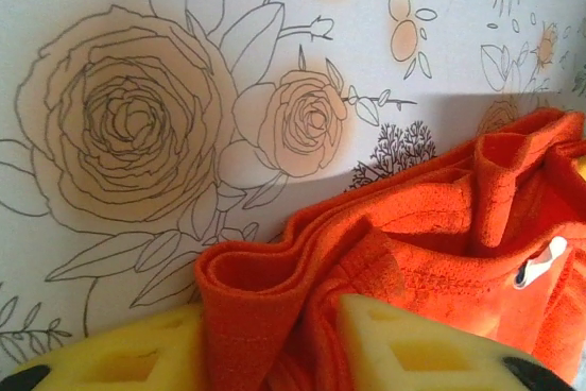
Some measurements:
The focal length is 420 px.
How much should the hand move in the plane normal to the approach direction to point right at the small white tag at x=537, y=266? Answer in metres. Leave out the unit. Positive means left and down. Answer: -0.093, 0.022
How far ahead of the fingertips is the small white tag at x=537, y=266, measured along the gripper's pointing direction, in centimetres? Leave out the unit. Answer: 4.5
